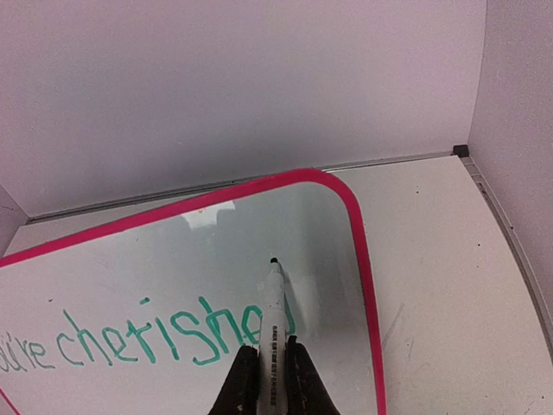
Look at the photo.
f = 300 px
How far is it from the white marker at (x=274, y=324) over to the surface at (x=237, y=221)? They're about 1.9 in apart.
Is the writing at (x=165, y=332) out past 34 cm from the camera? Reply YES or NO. NO
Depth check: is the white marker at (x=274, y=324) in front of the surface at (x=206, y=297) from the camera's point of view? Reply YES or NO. YES
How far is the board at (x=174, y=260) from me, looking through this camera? I'd estimate 5.3 in.
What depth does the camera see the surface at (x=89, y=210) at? The camera is 25.4 in from the surface at (x=89, y=210).
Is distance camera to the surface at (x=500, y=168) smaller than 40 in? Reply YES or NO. YES
